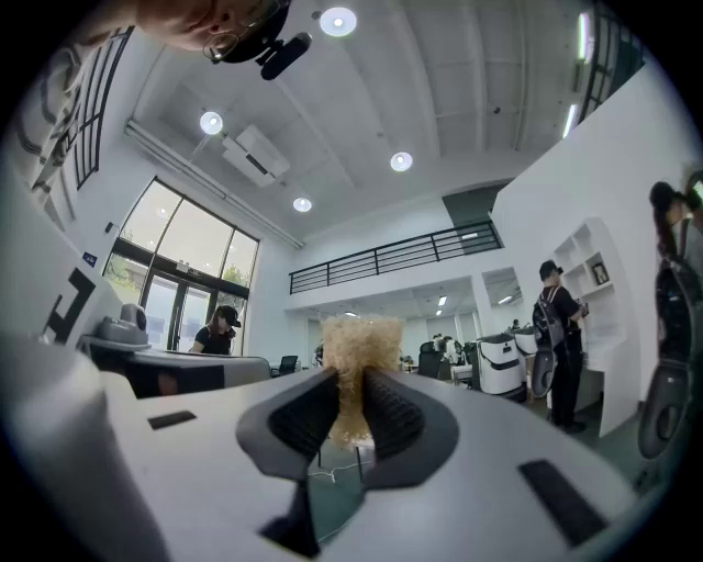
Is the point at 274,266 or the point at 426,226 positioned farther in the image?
the point at 274,266

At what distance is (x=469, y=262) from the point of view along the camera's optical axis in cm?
319.5

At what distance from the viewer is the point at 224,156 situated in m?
2.644

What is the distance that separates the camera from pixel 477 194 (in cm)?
399.1

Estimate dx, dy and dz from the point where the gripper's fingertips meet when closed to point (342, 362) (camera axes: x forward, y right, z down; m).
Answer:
(-0.004, -0.001, -0.002)

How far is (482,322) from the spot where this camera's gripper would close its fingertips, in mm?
3808

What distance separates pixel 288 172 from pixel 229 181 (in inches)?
63.56

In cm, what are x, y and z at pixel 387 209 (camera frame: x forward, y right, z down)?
(456.8, 97.4, -222.1)

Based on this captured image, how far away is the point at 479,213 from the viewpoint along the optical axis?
3841 millimetres

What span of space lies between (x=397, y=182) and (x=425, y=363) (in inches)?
192.70

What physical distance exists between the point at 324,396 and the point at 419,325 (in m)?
7.136

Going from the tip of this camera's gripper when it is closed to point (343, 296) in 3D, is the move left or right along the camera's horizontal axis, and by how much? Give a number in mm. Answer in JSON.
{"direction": "left", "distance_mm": 272}

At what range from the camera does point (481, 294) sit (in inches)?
115.55

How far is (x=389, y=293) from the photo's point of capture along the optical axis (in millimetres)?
3965

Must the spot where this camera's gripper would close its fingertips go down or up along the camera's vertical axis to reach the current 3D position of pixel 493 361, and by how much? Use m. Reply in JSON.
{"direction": "down", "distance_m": 1.036}

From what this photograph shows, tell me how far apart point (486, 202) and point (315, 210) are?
5.361 metres

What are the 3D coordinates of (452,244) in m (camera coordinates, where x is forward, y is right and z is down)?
(3.623, 2.378, -0.981)

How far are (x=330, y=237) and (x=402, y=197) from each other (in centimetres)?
259.1

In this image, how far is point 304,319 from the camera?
557.2cm

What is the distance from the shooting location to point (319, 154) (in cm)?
348.8

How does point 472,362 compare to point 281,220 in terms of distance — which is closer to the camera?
point 472,362

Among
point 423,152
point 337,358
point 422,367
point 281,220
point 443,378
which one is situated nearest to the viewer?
point 337,358

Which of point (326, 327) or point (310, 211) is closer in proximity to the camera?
point (326, 327)

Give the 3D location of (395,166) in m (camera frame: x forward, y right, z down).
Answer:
(3.419, 1.006, -2.846)

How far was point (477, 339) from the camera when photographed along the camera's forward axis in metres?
2.198

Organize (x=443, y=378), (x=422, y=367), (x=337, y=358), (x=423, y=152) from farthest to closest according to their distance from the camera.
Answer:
(x=443, y=378)
(x=423, y=152)
(x=422, y=367)
(x=337, y=358)

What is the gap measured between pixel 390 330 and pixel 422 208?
5130mm
